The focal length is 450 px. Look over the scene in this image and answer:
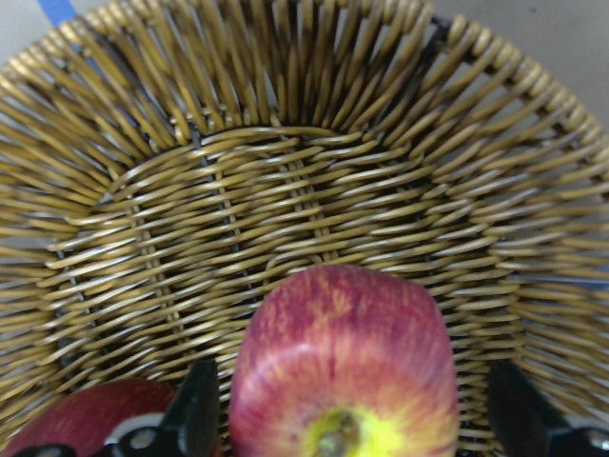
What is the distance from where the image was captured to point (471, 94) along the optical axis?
0.136 metres

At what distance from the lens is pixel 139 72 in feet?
0.451

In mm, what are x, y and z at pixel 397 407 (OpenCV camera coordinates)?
(23, 48, 119)

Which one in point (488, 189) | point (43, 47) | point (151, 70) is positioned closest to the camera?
point (43, 47)

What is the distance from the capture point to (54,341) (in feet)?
0.592

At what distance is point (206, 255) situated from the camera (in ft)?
0.577

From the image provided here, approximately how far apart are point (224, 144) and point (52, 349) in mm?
110

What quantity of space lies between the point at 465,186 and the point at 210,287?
10.6 centimetres

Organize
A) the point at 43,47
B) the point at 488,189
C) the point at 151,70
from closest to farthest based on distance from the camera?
the point at 43,47 → the point at 151,70 → the point at 488,189

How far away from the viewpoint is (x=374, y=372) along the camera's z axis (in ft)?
0.384

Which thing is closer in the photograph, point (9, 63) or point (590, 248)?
point (9, 63)

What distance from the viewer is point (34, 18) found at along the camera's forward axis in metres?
0.157

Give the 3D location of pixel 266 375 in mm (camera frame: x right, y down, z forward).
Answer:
(-13, 40, 122)

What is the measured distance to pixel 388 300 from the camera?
129 millimetres

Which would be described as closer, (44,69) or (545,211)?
(44,69)

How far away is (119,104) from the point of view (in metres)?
0.145

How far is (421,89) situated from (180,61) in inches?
3.01

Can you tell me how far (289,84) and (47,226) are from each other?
0.338ft

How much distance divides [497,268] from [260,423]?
10.8 centimetres

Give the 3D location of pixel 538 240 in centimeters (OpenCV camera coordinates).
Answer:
(8.1, 0.4, 15.9)

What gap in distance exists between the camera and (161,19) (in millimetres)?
123
